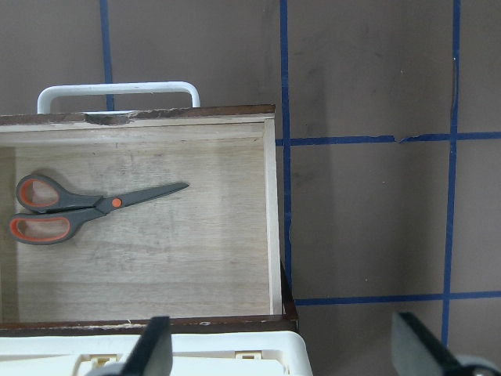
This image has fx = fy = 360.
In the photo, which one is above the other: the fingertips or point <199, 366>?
the fingertips
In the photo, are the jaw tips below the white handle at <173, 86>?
yes
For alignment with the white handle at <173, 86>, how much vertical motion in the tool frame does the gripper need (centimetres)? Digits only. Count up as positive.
14.3
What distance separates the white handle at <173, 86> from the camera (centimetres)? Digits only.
37.6
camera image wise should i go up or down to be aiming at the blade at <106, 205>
up
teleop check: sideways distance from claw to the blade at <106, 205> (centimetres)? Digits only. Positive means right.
-17.5
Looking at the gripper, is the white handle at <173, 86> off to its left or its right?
left
